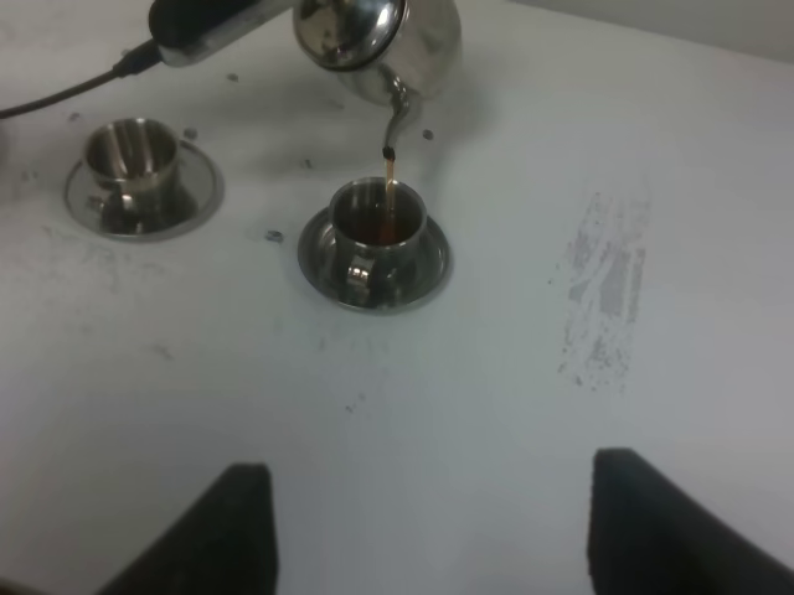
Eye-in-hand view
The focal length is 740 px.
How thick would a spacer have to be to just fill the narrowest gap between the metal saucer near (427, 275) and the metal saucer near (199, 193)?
6.3 centimeters

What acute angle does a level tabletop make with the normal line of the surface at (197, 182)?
61 degrees

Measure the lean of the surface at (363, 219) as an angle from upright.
39 degrees

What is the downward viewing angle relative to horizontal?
51 degrees

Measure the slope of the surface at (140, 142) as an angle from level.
61 degrees

